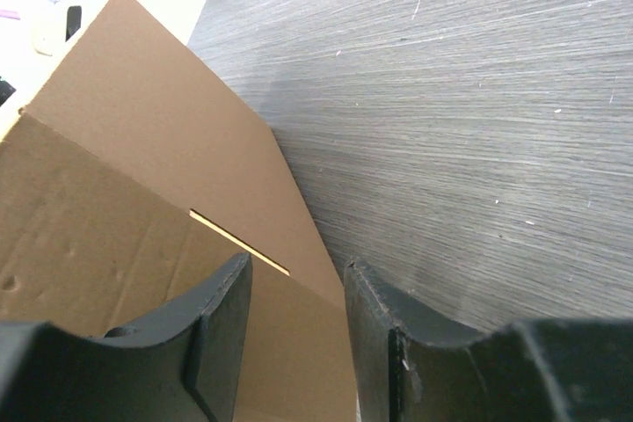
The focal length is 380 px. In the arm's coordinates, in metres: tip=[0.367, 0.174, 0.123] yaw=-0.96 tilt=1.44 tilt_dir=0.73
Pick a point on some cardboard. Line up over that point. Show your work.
Cardboard: pixel (73, 243)
Where the gripper would land: (427, 315)
Offset right in the picture ≈ -0.026 m
Offset up in the picture ≈ -0.009 m, ignoring height (the point only appears above the landing spot because of the viewpoint)
Picture right, in the arm's axes = (cos(yaw), sin(yaw)) = (cos(-0.96), sin(-0.96)) = (0.574, -0.819)
Picture up, in the arm's axes = (-sin(yaw), cos(yaw)) = (0.819, 0.574)
Move = offset right × picture right + offset up × picture up = -0.026 × (0.574, -0.819) + (-0.009) × (0.819, 0.574) = (-0.022, 0.016) m
Target = tip + move = (0.367, 0.174) + (-0.022, 0.016) = (0.345, 0.190) m
Length of the move = √((-0.022)² + 0.016²) = 0.027 m
Already lined up (within 0.02 m)? 0.027 ≥ 0.02, so no
